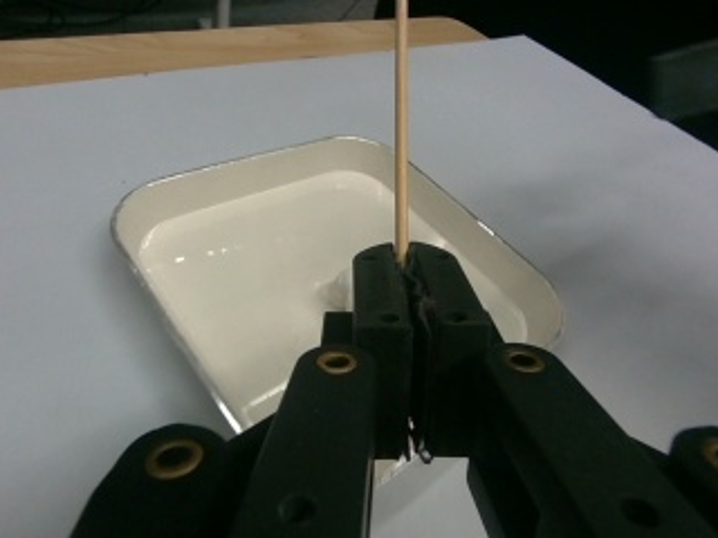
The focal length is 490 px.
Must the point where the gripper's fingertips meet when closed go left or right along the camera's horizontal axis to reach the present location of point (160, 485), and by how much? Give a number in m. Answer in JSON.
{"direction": "left", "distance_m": 0.030}

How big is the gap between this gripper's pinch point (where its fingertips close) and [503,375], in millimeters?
49

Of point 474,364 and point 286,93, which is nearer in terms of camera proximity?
point 474,364

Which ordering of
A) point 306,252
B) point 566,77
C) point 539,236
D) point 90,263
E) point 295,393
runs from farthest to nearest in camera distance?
point 566,77
point 539,236
point 306,252
point 90,263
point 295,393

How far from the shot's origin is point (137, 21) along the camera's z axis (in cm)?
164.9

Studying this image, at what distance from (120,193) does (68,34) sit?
1.654 meters

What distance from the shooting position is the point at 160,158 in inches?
9.77

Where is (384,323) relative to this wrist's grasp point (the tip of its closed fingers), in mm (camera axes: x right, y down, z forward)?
(-5, 1, -37)

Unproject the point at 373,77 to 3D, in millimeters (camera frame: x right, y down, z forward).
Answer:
(11, -144, 367)

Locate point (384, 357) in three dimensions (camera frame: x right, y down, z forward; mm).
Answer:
(4, 14, 76)

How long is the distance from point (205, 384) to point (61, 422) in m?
0.047

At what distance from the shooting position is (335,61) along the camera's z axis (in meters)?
0.370

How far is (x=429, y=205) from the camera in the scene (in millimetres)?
253

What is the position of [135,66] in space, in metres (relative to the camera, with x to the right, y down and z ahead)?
(-0.158, -0.144, 0.342)

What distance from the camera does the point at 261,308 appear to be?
19.7cm

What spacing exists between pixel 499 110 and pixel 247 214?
23.6cm

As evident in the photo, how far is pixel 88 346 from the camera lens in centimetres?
17.0

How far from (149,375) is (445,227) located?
0.502ft

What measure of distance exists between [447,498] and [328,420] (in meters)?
0.124

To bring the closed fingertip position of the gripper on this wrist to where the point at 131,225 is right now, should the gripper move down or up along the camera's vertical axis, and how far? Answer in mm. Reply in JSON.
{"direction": "up", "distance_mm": 25}

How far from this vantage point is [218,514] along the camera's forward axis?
0.167ft

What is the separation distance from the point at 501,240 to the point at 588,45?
76.0 centimetres

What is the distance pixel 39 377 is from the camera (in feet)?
0.522

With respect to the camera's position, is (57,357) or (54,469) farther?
(57,357)

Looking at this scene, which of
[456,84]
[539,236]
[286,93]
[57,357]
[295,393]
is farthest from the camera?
[456,84]

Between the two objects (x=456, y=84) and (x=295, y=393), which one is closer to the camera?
(x=295, y=393)

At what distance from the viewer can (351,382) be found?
6.6 cm
